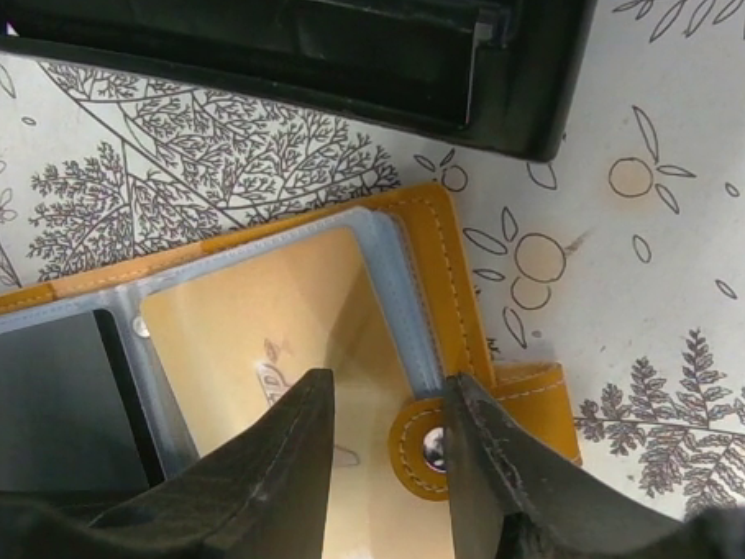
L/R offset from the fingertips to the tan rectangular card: 24 mm to the left
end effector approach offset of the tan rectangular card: 16 mm
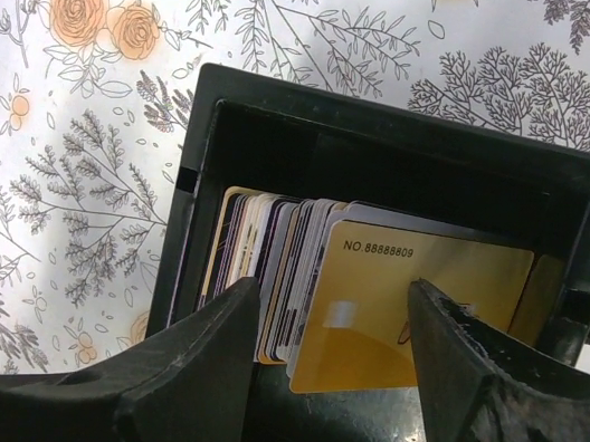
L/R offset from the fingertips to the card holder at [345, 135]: 4 mm to the right
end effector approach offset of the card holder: 23 mm
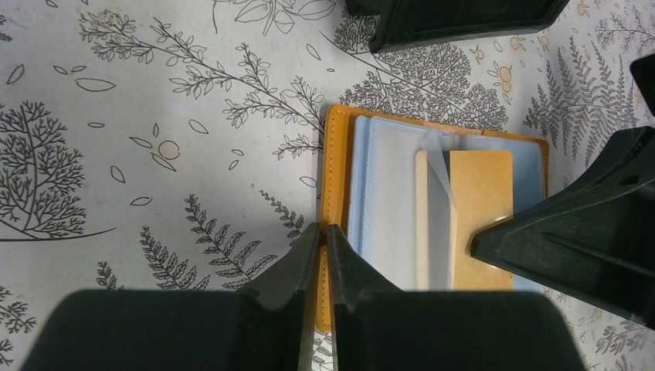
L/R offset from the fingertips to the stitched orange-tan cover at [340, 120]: 7 mm to the right
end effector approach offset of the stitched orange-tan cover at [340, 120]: 41 mm
